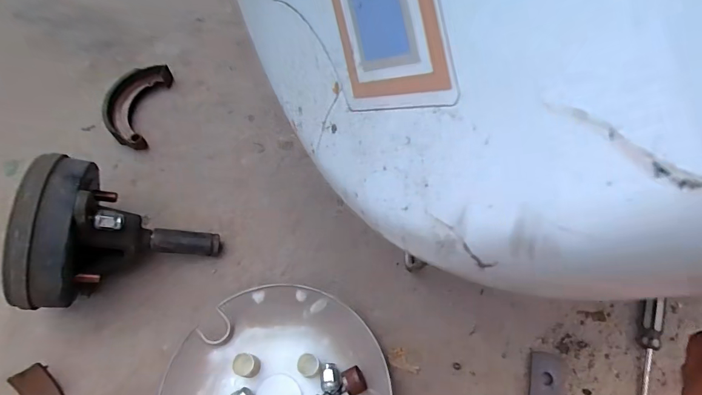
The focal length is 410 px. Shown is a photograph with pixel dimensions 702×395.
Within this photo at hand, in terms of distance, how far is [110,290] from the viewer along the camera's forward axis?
19.85 inches

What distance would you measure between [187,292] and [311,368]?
0.188 m

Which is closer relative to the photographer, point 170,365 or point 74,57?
point 170,365

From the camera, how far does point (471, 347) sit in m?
0.501

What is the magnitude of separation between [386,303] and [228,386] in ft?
0.680

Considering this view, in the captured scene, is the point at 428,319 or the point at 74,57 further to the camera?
the point at 74,57

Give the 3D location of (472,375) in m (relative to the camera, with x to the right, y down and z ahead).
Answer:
(0.144, 0.212, 0.489)

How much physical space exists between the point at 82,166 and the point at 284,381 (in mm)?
330

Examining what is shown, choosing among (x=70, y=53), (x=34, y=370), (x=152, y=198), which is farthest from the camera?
(x=70, y=53)

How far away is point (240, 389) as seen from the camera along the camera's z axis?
459 millimetres

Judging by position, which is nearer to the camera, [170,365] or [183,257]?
[170,365]

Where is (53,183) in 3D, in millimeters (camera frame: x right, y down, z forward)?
(-298, -14, 412)

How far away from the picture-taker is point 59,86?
2.218 feet

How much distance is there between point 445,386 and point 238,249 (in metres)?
0.310

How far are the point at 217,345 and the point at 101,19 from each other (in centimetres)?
63.7

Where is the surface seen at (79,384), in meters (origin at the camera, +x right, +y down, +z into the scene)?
(-0.320, 0.221, 0.486)

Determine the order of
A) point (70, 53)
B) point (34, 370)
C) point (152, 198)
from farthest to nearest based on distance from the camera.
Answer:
point (70, 53), point (152, 198), point (34, 370)

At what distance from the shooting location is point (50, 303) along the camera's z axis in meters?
0.424

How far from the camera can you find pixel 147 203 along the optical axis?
589mm

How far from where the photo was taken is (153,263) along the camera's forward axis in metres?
0.506

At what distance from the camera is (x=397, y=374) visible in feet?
1.588

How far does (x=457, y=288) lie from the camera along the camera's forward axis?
1.715ft

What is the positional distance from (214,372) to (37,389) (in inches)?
7.24
